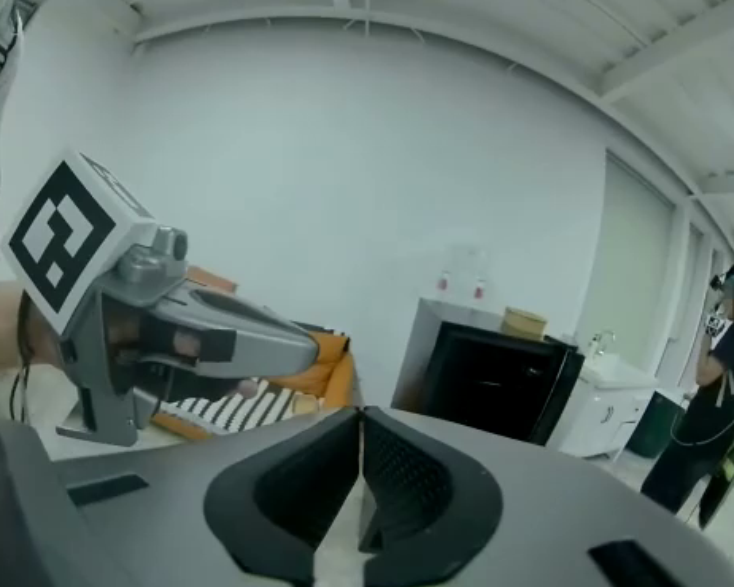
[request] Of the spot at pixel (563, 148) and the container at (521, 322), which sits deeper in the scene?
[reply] Of the spot at pixel (563, 148) and the container at (521, 322), the camera is farther from the spot at pixel (563, 148).
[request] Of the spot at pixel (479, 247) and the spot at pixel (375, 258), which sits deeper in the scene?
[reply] Of the spot at pixel (479, 247) and the spot at pixel (375, 258), the camera is farther from the spot at pixel (375, 258).
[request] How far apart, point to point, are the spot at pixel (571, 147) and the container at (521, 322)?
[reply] The distance separating the spot at pixel (571, 147) and the container at (521, 322) is roughly 1.64 m.
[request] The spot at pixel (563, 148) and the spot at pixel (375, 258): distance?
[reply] Between the spot at pixel (563, 148) and the spot at pixel (375, 258), the distance is 1.58 m.
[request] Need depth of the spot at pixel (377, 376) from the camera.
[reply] In camera coordinates, the spot at pixel (377, 376) has a depth of 1.55 m.
